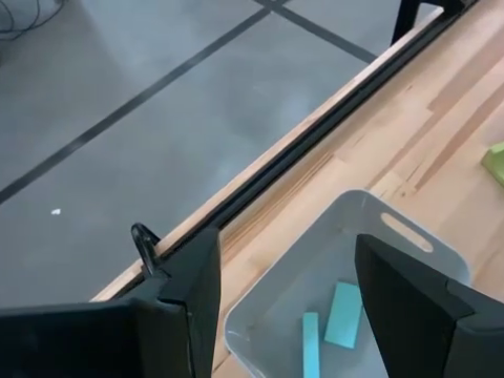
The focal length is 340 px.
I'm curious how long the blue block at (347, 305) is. 5.9cm.
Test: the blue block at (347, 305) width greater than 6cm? No.
